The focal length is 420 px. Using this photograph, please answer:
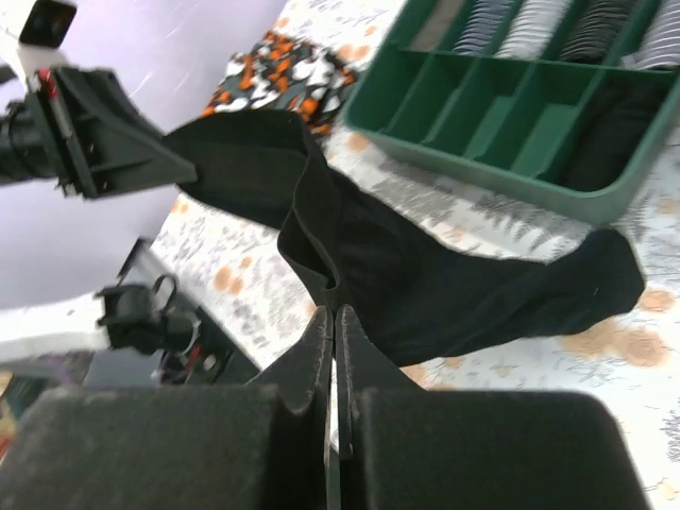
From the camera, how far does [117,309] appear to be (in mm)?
546

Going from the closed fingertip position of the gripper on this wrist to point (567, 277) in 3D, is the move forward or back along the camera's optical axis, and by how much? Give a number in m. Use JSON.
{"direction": "forward", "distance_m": 0.166}

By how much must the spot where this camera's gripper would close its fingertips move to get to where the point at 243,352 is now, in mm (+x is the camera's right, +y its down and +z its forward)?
(-134, 110, 435)

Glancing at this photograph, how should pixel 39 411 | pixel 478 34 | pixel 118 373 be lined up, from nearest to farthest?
pixel 39 411 → pixel 478 34 → pixel 118 373

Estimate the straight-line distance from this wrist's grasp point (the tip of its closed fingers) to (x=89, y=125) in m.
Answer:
0.28

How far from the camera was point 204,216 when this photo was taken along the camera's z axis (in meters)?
0.75

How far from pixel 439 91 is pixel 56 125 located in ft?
1.25

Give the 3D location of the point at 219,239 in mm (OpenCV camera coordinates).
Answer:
(-203, -34, 701)

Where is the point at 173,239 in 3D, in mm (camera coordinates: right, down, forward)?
(-317, -38, 792)

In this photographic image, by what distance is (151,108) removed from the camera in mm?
765

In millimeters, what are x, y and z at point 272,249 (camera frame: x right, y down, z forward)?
(-100, -16, 614)

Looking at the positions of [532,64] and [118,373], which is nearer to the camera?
[532,64]

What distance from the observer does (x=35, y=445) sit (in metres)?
0.03

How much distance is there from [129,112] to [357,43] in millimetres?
424

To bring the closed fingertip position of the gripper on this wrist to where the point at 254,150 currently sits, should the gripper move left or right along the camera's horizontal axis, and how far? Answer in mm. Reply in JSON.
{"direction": "left", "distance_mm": 63}

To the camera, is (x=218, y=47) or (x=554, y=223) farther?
(x=218, y=47)

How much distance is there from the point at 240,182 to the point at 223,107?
0.50 m

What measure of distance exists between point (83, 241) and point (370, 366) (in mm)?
860

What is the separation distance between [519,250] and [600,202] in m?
0.10

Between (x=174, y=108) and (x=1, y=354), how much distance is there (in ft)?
1.66

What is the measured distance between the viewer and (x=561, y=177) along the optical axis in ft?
1.16

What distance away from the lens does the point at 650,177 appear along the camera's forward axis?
35.4cm

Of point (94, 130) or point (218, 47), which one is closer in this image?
point (94, 130)

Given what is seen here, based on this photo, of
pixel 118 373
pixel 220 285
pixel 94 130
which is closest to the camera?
pixel 94 130

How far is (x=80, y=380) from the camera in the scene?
814 mm

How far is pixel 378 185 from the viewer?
530mm

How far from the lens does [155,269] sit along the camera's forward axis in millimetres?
796
